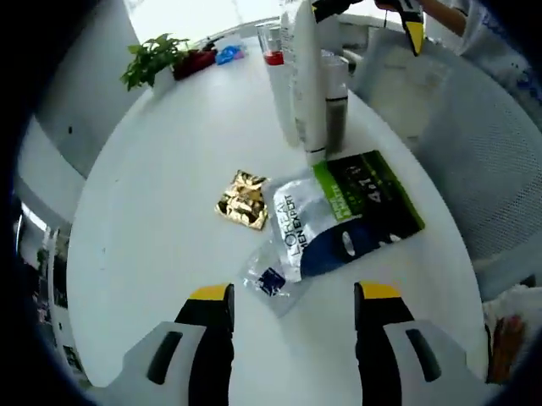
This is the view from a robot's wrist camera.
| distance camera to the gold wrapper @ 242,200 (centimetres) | 20 |
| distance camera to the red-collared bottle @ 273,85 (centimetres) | 16 |
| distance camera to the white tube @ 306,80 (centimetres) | 11 |
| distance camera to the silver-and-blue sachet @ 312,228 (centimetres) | 18 |
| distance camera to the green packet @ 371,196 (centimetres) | 18 |
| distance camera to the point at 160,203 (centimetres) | 23 |
